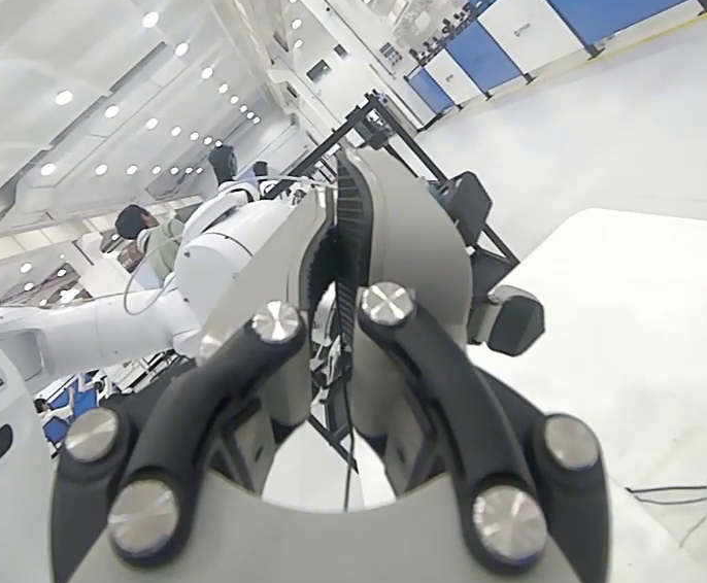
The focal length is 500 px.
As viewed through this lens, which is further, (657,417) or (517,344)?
(657,417)

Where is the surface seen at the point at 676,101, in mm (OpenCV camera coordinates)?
(1875, -1075, 2745)

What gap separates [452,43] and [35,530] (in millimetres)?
6258

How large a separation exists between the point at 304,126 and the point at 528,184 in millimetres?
3689

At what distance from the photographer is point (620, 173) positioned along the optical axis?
2.61 meters

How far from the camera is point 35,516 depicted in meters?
0.47

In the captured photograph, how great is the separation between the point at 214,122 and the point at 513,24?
13.005 ft

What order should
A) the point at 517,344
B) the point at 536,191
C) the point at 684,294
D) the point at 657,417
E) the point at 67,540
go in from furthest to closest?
the point at 536,191, the point at 684,294, the point at 657,417, the point at 517,344, the point at 67,540

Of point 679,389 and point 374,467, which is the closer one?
point 679,389

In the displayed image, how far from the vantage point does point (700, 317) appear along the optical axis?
571 mm

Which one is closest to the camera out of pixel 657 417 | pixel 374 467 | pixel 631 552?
pixel 631 552

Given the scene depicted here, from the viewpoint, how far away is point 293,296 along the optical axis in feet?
0.33

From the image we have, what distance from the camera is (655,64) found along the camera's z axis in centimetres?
339.4

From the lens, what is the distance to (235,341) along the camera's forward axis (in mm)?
86

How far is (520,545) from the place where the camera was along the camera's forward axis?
0.200ft

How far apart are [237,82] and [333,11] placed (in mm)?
2188

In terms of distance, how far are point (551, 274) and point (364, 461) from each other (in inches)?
17.10

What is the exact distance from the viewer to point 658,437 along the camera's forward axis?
0.51 meters

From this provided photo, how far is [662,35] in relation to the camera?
3693 millimetres

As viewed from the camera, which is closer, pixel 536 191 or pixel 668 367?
pixel 668 367

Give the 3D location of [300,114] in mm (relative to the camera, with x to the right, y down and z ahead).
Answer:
(-621, -2324, 6246)

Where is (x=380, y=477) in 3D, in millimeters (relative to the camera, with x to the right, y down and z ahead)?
(44, 263, 777)

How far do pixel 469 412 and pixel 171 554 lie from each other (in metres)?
0.04
